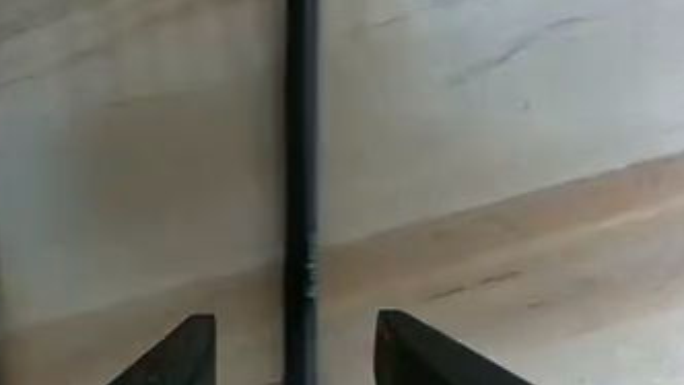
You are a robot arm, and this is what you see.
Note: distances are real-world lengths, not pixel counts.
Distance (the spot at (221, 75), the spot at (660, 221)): 7.7 cm
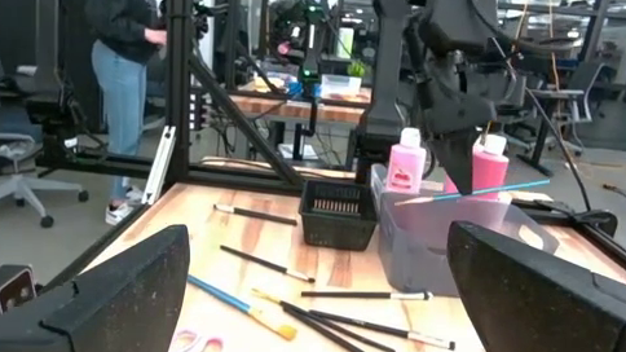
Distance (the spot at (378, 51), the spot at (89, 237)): 206.8 cm
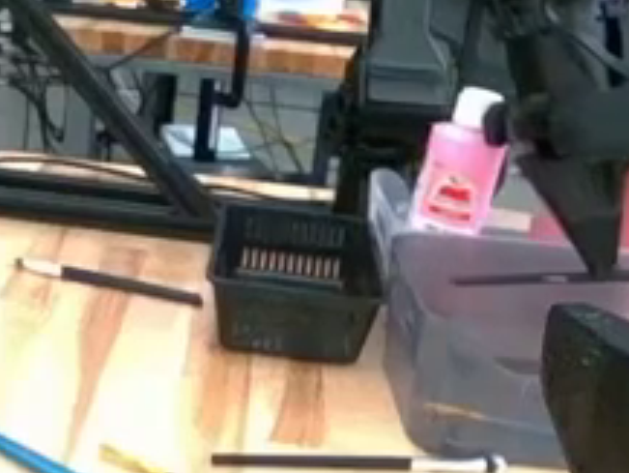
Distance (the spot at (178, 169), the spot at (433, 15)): 23.4 cm
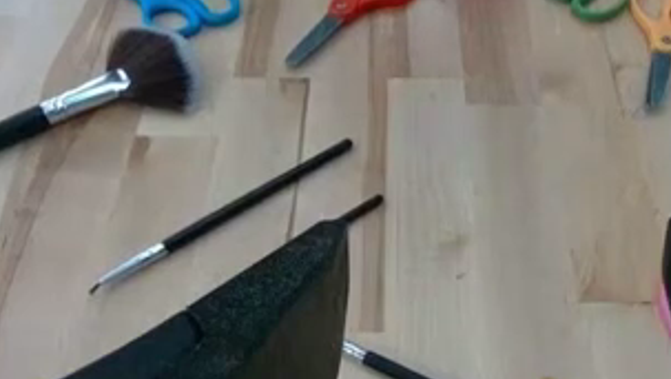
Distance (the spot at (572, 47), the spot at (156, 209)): 25.3 cm
